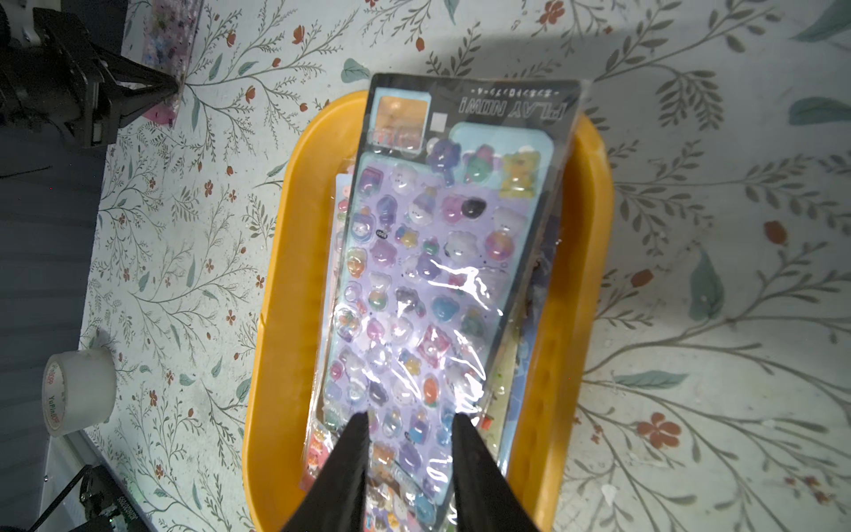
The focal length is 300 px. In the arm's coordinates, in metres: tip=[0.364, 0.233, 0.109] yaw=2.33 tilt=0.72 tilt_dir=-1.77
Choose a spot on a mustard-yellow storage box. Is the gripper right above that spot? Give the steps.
Mustard-yellow storage box: pixel (285, 276)
Going straight down, the gripper lands at: (414, 431)
Offset right in the image ≈ -0.105 m
Offset up in the image ≈ 0.050 m
Image right, in the arm's axes = (cos(yaw), sin(yaw)) = (cos(2.33), sin(2.33)) = (-0.688, 0.725)
Image up, in the arm's axes = (-sin(yaw), cos(yaw)) = (-0.725, -0.688)
Move = offset right × image right + offset up × image up = -0.105 × (-0.688, 0.725) + 0.050 × (-0.725, -0.688) = (0.036, -0.111) m
New position = tip + move = (0.364, 0.233) + (0.036, -0.111) = (0.400, 0.122) m
Length of the move = √(0.036² + (-0.111)²) = 0.117 m
Lined up (within 0.02 m)? 0.117 ≥ 0.02, so no
